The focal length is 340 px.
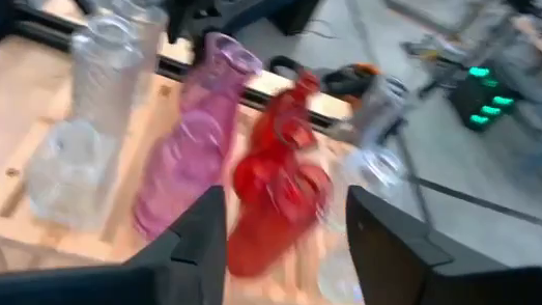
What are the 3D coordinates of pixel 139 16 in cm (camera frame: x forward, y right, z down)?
(29.9, -12.1, -12.5)

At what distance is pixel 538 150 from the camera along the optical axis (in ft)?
10.431

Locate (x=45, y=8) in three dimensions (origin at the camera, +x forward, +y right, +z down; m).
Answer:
(0.649, -0.459, -0.292)

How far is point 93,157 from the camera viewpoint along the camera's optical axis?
0.252 meters

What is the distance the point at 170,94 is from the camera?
0.424 metres

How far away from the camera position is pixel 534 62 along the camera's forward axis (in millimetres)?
3500

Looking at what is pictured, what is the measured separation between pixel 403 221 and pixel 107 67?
0.773 ft

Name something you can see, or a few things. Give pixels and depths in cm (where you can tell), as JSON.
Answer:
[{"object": "red vase", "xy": [275, 191], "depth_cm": 26.1}, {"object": "pink vase", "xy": [198, 132], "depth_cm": 26.2}, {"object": "clear vase", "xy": [100, 71]}]

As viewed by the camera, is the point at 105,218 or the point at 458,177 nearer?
the point at 105,218

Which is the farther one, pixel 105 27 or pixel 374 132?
pixel 374 132

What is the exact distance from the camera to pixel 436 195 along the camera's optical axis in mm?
2468

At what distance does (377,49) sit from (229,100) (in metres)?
3.523

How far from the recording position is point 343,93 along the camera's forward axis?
1.554 meters

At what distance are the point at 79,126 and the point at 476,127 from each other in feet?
12.677

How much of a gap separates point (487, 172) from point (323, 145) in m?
3.103

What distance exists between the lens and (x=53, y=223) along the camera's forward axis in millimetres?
274

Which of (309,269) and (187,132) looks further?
(309,269)

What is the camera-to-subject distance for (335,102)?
899 millimetres
